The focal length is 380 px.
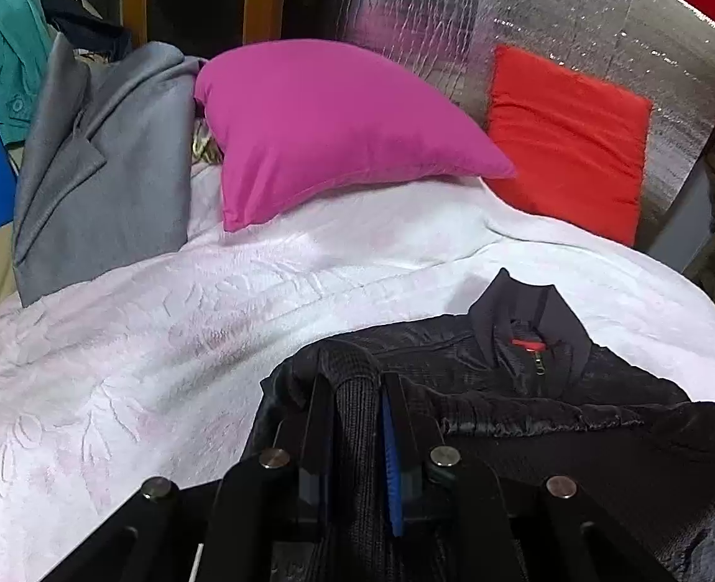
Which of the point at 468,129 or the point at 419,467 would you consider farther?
the point at 468,129

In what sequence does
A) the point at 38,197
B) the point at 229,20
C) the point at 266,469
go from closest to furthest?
the point at 266,469 → the point at 38,197 → the point at 229,20

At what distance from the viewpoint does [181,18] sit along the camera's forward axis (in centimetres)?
61.8

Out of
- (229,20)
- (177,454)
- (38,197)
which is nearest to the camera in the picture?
(177,454)

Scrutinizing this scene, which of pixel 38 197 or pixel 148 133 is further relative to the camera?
pixel 148 133

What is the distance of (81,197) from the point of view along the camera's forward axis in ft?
1.295

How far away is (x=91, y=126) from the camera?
1.350ft

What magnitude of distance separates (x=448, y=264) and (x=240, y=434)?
1.130 feet

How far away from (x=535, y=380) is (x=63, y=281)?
565 millimetres

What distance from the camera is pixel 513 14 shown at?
629mm

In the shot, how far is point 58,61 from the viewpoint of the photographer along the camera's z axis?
345 millimetres

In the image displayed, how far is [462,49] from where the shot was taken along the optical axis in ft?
2.396

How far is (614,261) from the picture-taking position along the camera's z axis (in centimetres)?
57.9

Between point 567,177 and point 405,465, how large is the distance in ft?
2.514

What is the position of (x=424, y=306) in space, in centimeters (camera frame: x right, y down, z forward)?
(8.0, 1.8, 44.6)

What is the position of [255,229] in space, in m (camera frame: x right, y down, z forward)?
(-0.135, -0.081, 0.493)

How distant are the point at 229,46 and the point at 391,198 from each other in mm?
522

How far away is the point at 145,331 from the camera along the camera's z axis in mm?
359

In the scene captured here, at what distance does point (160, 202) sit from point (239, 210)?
15.1 centimetres

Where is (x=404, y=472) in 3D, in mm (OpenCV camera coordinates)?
(10, 39, 75)

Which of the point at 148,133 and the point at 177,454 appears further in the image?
the point at 148,133

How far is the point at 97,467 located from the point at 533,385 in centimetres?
42.6

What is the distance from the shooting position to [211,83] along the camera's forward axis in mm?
436
